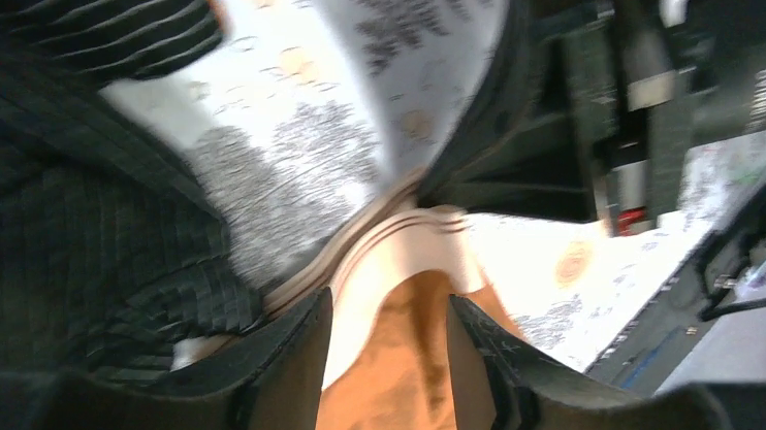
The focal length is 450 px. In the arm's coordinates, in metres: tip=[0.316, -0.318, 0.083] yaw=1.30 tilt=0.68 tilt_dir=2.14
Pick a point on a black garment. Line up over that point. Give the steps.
Black garment: pixel (97, 279)
Spot straight below the gripper: (321, 241)
Error right in the picture ≈ -0.084 m
Error up in the picture ≈ 0.013 m (measured parallel to the ground, though from here the point appears below the landing spot)
Picture right, in the arm's axes = (cos(yaw), sin(yaw)) = (cos(1.30), sin(1.30)) = (0.267, 0.964)
Picture up, in the arm's axes = (-sin(yaw), cos(yaw)) = (-0.964, 0.267)
Move = error right · picture right + error up · picture up = -0.084 · (0.267, 0.964) + 0.013 · (-0.964, 0.267) = (-0.035, -0.078) m
New position = tip + move = (0.316, -0.318) + (-0.035, -0.078) = (0.281, -0.396) m
Length of the move = √((-0.035)² + (-0.078)²) = 0.085 m
Already lined up (within 0.02 m)? 0.085 ≥ 0.02, so no
